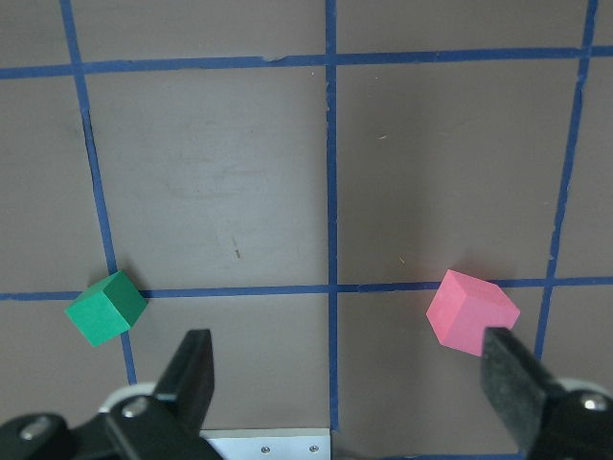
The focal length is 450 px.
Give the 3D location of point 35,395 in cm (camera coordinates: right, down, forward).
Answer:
(-33.4, 20.0, 53.6)

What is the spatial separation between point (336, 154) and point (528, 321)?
290 mm

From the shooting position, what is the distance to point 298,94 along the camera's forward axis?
42.8 centimetres

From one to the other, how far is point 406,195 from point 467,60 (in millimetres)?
139

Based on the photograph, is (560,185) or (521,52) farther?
(560,185)

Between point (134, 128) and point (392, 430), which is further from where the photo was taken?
point (392, 430)

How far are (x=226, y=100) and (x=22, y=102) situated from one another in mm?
196

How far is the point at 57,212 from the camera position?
463 mm

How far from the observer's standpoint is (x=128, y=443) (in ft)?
0.285

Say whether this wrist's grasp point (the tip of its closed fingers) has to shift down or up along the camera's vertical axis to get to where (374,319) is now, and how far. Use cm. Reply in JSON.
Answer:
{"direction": "down", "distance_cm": 6.4}

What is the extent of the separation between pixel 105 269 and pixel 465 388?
0.435 m

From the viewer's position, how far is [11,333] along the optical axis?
50.9 cm

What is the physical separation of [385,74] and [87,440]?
396 mm

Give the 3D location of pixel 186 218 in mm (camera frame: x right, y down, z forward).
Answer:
(-133, -11, 466)

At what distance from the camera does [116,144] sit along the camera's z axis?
0.442m

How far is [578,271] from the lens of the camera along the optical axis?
48.8cm

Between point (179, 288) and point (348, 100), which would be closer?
point (348, 100)

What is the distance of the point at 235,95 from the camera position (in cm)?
42.8

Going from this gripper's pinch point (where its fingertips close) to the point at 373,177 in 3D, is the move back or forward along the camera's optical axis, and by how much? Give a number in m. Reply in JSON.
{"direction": "forward", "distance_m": 0.295}

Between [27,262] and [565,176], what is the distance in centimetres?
57.2

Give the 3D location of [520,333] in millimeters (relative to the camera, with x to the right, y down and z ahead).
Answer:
(236, 120, 512)

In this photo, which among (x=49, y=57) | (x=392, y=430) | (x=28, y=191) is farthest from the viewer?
(x=392, y=430)

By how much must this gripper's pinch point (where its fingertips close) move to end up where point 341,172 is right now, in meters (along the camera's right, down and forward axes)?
(0.016, -0.095, 0.293)

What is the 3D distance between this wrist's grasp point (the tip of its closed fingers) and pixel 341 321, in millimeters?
353

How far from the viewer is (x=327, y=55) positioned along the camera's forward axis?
16.41 inches

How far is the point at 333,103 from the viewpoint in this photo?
0.431 m

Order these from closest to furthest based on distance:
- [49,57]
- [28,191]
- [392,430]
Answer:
[49,57], [28,191], [392,430]
